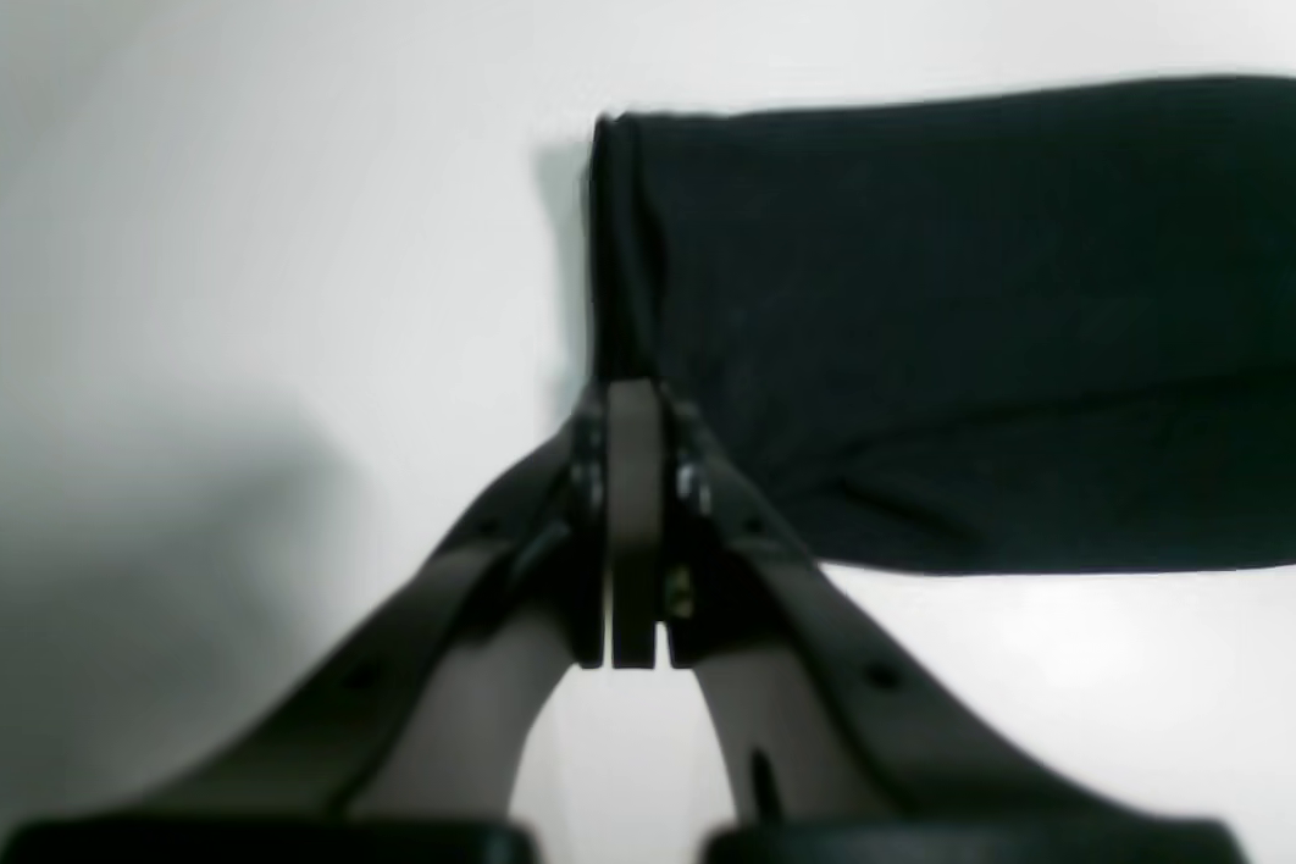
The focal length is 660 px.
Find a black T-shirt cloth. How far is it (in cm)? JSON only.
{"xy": [1009, 310], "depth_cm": 23.8}
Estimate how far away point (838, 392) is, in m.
0.229
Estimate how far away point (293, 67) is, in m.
0.264
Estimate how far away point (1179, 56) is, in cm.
24.3
